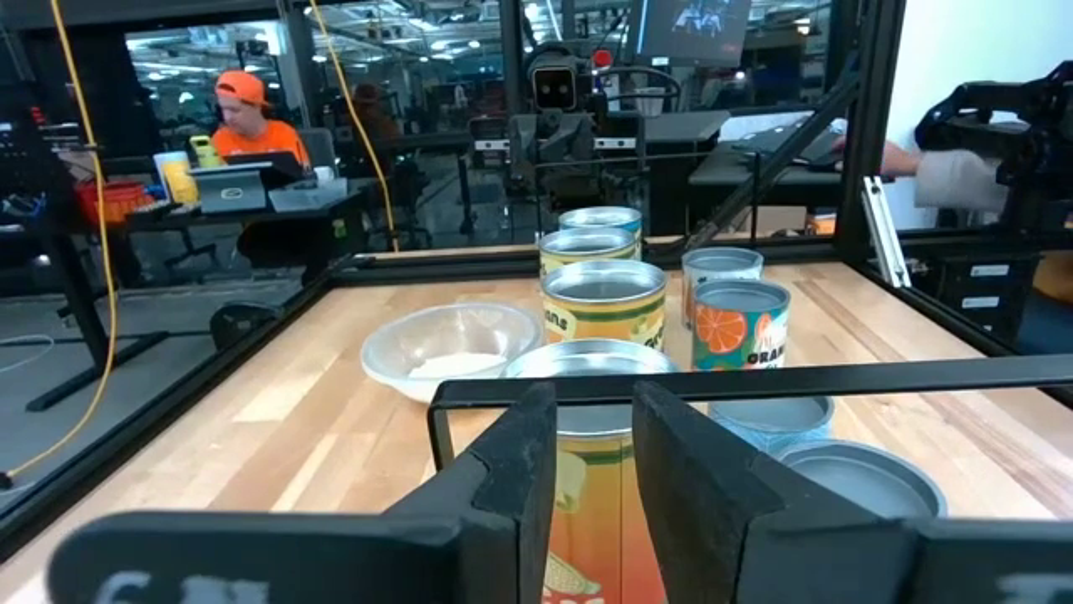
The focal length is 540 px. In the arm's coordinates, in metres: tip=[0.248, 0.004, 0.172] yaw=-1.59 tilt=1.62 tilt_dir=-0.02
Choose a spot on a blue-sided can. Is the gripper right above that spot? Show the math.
Blue-sided can: at (740, 307)
Where the gripper would land: below the picture
Offset right in the picture: about 0.121 m
Offset up in the picture: about 0.257 m
Picture right, in the arm's axes = (cos(yaw), sin(yaw)) = (cos(-1.59), sin(-1.59)) = (-0.019, -1.000)
Picture up, in the arm's axes = (-sin(yaw), cos(yaw)) = (1.000, -0.019)
Move = offset right * picture right + offset up * picture up = 0.121 * (-0.019, -1.000) + 0.257 * (1.000, -0.019) = (0.255, -0.126) m
Goal = tip + move = (0.248, 0.004) + (0.255, -0.126) = (0.503, -0.122) m
Distance to move = sqrt(0.255^2 + (-0.126)^2) = 0.284 m
Lined up (within 0.02 m)? 0.284 >= 0.02, so no
